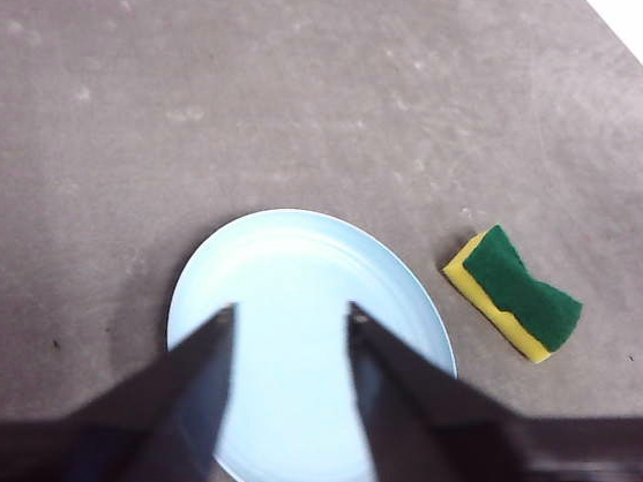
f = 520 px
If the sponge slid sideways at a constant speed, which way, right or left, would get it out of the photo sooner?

right

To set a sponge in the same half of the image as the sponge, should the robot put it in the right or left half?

right

